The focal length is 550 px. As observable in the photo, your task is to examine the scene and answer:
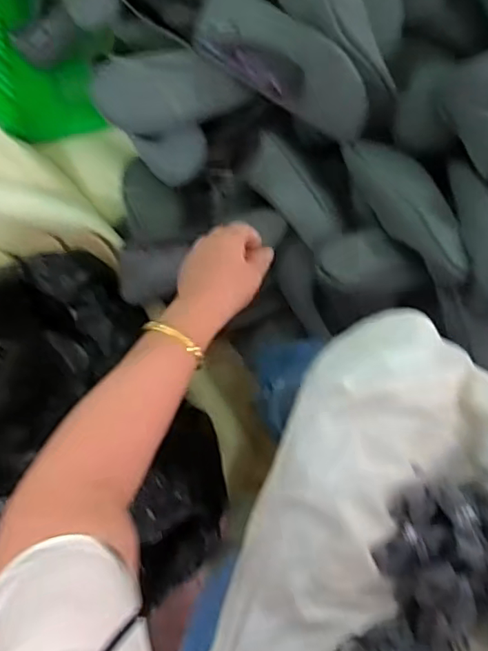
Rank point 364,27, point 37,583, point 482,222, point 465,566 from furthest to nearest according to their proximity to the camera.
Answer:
1. point 364,27
2. point 482,222
3. point 465,566
4. point 37,583

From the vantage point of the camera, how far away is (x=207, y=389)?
2.664 feet

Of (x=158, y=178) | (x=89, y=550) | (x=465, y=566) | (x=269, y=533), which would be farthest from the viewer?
(x=158, y=178)

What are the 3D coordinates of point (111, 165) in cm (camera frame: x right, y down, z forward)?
(-21.0, -25.5, 91.3)

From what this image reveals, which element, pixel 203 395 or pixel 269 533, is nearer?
pixel 269 533

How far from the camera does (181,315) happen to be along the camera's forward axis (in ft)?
1.60

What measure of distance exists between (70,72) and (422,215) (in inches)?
23.74

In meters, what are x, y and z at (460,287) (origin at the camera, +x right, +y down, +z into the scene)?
(0.255, -0.044, 0.637)

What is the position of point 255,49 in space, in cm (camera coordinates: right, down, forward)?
(1.5, -33.6, 69.3)

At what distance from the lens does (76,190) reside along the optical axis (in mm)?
904

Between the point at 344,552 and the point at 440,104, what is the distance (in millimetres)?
550

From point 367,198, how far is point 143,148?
34.7 cm

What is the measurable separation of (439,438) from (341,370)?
0.10m

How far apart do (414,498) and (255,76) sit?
56.9cm

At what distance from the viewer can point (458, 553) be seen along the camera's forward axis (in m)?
0.40

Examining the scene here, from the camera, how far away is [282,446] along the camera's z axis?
48.7cm

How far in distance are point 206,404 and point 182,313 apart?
1.100 ft

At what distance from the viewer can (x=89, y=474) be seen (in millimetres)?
375

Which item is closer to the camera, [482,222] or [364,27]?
[482,222]

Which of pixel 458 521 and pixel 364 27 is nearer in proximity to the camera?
pixel 458 521

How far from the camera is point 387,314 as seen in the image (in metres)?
0.48

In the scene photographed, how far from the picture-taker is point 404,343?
447 millimetres

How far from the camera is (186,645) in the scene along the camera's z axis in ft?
1.74
